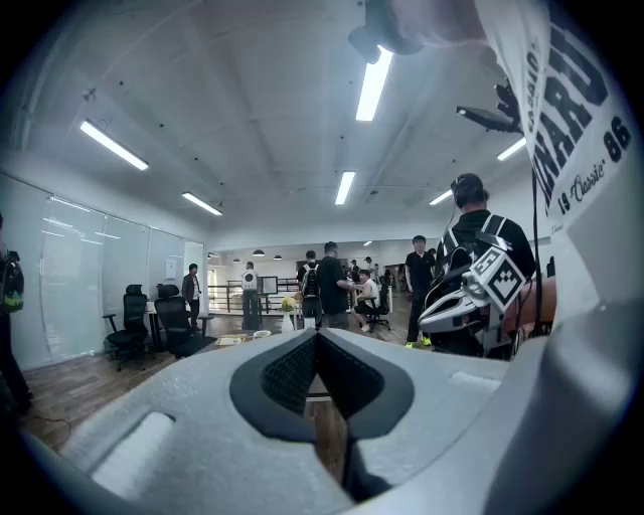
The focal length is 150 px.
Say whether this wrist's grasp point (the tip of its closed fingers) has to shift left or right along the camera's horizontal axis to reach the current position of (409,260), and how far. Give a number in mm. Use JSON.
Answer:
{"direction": "right", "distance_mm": 1385}

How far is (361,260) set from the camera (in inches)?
221.31

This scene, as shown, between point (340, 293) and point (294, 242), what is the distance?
10.213 feet

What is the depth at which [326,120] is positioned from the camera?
2087mm

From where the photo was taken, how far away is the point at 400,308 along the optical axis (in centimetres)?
422.8

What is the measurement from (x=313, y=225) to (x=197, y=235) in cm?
369.1

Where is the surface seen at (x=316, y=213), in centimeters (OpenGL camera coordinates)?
(-10.3, 131.0, -468.0)

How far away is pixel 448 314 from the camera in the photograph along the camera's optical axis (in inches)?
7.63

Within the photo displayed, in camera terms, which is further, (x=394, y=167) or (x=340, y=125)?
(x=394, y=167)

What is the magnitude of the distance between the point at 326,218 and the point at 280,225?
4.803ft

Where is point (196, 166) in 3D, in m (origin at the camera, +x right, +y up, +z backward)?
(-2.786, 2.020, -2.597)

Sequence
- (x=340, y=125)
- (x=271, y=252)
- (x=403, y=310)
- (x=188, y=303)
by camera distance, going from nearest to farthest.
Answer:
(x=340, y=125)
(x=188, y=303)
(x=403, y=310)
(x=271, y=252)

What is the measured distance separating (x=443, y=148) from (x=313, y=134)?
2.634m

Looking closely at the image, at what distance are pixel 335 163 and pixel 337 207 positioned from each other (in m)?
1.629

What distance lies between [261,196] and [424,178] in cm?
467.2

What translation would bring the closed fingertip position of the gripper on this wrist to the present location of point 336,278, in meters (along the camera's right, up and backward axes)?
(0.186, -0.211, -1.627)

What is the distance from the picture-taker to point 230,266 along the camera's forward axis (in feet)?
18.784

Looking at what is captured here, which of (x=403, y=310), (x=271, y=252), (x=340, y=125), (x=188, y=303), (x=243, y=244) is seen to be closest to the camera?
(x=340, y=125)

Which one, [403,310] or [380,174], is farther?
[403,310]

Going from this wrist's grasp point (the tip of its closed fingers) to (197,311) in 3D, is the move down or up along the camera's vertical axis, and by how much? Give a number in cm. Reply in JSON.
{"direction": "down", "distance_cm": 126.4}

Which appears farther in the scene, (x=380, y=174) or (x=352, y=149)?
(x=380, y=174)

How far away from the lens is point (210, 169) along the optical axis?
2.913 meters

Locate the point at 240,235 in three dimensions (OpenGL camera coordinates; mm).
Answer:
(-2558, 633, -4610)

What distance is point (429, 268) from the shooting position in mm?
2002

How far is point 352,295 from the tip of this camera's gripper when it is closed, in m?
4.991

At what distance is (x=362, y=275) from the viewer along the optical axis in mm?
3418

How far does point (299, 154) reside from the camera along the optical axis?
9.635ft
